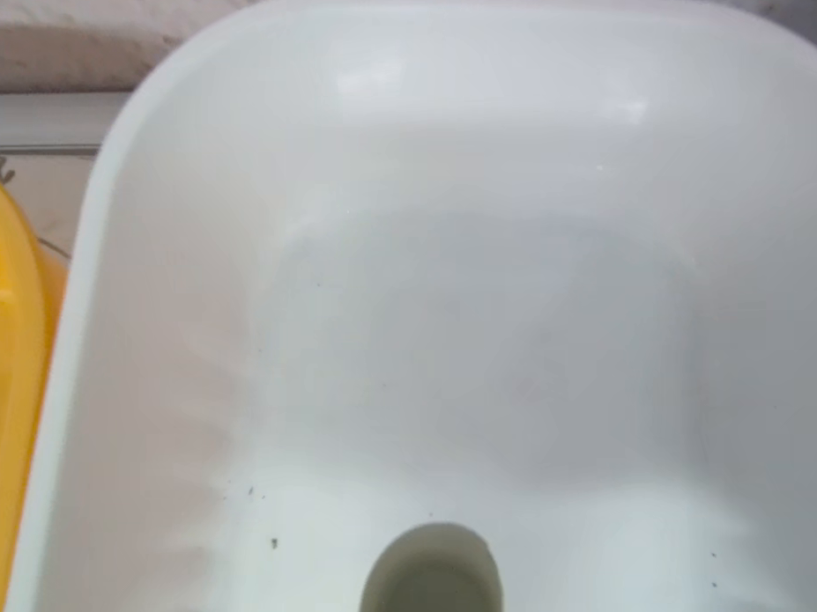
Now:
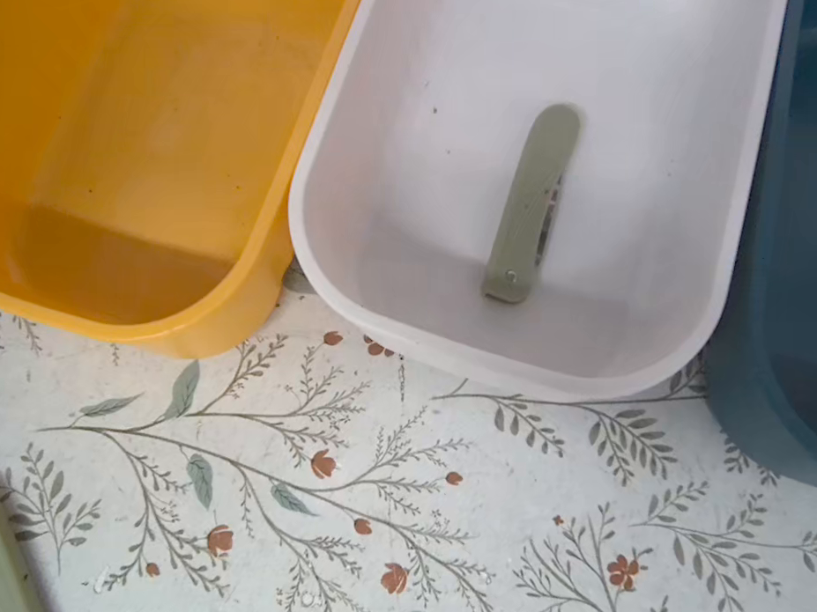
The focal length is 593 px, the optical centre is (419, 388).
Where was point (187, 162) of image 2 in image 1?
out of view
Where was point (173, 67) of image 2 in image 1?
out of view
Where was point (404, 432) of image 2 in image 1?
out of view
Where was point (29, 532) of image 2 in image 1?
out of view
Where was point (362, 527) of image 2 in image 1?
out of view
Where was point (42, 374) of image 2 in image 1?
out of view
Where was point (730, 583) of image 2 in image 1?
out of view
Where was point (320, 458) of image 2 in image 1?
out of view
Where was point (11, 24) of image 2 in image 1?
out of view
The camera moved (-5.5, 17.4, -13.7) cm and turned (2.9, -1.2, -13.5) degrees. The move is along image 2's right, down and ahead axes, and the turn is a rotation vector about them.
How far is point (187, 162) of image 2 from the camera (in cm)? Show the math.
Same point in image 1: out of view, so can't triangulate
Estimated depth ≈ 30.3 cm
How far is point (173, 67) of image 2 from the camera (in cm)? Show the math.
Same point in image 1: out of view, so can't triangulate
Estimated depth ≈ 31.7 cm
